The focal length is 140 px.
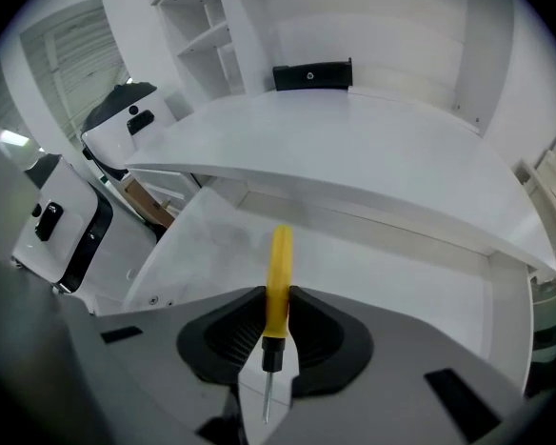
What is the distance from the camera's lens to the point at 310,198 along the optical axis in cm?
23.1

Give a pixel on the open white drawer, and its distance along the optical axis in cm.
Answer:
[392,293], 15.1 cm

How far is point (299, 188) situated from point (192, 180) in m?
0.178

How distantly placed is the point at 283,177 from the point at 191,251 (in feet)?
0.579

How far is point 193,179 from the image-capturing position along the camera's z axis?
201mm

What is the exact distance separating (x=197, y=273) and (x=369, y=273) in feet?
0.861

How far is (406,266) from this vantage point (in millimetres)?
164

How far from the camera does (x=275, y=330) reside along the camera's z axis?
9.6 cm

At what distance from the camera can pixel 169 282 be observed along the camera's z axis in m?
0.173

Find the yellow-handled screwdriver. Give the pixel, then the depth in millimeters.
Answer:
(278, 284), 112 millimeters

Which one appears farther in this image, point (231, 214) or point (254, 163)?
point (231, 214)

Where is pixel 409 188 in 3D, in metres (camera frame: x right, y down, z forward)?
(0.102, -0.026, 0.085)

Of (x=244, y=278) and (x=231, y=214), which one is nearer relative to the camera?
(x=244, y=278)

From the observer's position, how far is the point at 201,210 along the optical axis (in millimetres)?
196

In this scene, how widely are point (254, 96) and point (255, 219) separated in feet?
1.362

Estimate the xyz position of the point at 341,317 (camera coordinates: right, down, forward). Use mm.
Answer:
(30, 45, 57)

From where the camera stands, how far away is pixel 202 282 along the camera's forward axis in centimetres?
20.3

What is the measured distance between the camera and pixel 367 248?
0.189m

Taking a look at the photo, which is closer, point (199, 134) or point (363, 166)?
point (363, 166)
